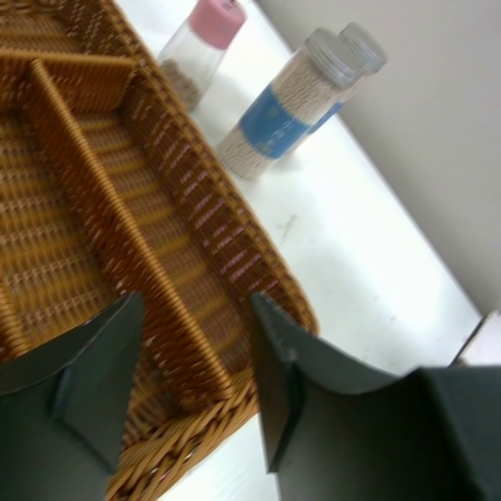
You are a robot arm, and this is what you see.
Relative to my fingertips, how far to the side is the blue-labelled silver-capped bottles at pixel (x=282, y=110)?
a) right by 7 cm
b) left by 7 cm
a) right by 7 cm

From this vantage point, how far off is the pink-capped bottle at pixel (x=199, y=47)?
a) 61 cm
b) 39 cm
b) 39 cm

